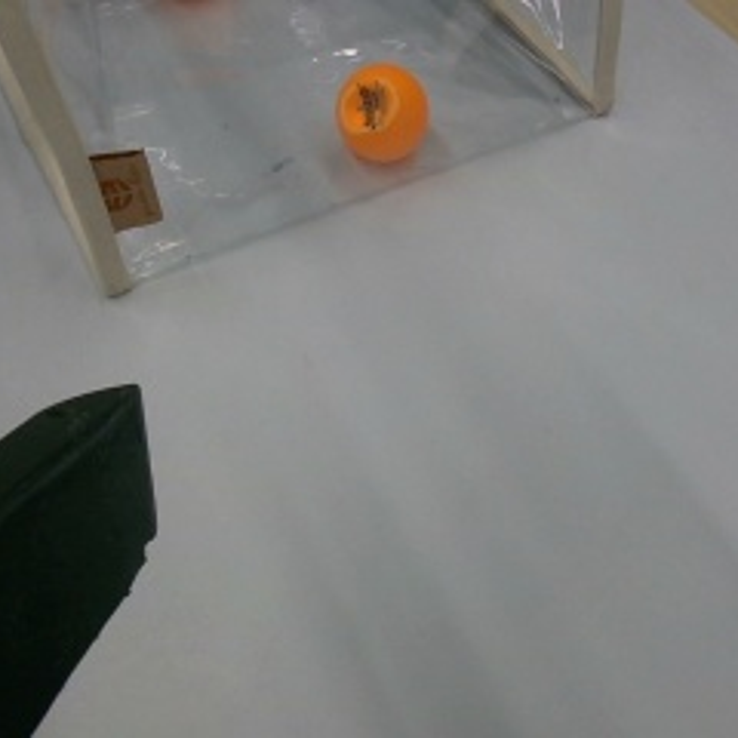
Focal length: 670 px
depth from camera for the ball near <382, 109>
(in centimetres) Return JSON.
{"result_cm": 27.4}
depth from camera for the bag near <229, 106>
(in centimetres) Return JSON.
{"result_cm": 31.8}
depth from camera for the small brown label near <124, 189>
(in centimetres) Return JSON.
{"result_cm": 22.7}
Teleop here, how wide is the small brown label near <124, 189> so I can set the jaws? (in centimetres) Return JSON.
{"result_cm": 1.6}
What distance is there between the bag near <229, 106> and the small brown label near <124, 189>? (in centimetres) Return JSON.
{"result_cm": 11.1}
